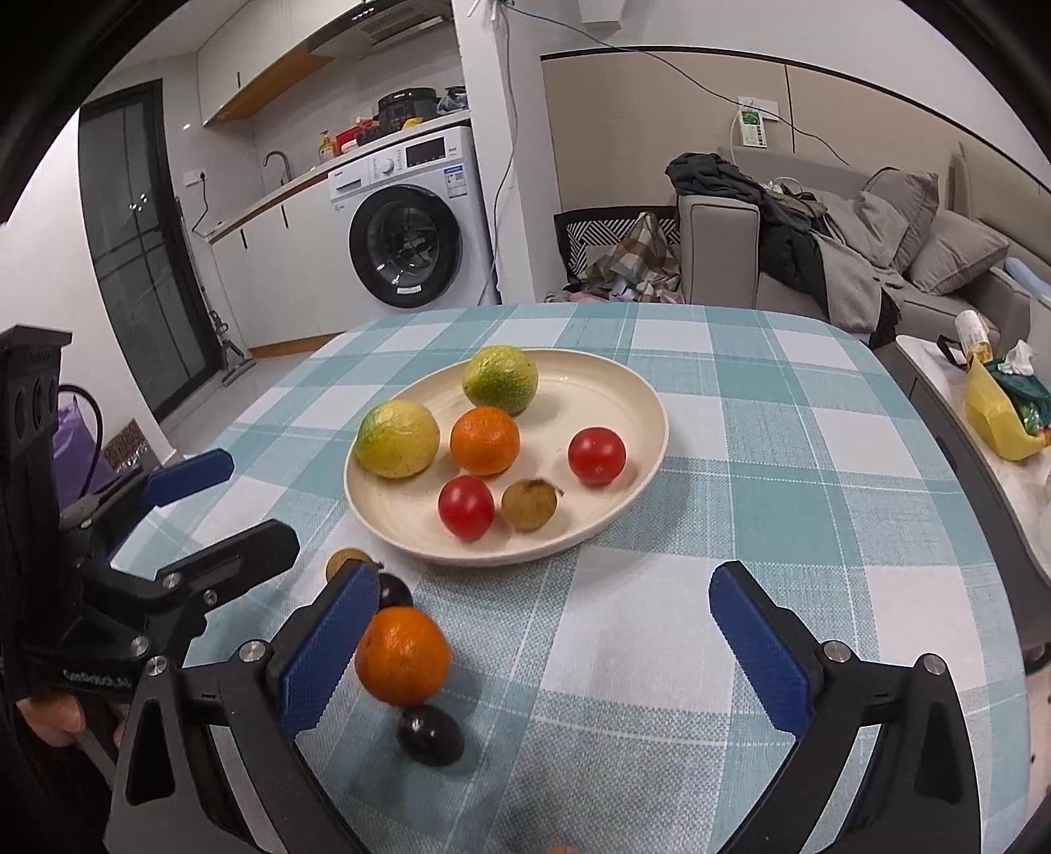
<question>Consider two claims. First: the small tan round fruit at pixel (531, 502) is farther from the lens than the orange at pixel (402, 656). Second: the orange at pixel (402, 656) is farther from the lens than the small tan round fruit at pixel (531, 502). Which one is correct, the second claim or the first claim?</question>
<answer>The first claim.</answer>
<question>If this image were a map with north pointing down, which of the small tan round fruit at pixel (531, 502) or the orange at pixel (402, 656) would lie further north?</question>
<answer>The orange.</answer>
<question>If the small tan round fruit at pixel (531, 502) and the orange at pixel (402, 656) swapped places, would the small tan round fruit at pixel (531, 502) end up closer to the camera than it is now?</question>
<answer>Yes.</answer>
<question>Which of the orange at pixel (402, 656) or the small tan round fruit at pixel (531, 502) sits with a smaller gap to the image's lower border?</question>
<answer>The orange.</answer>
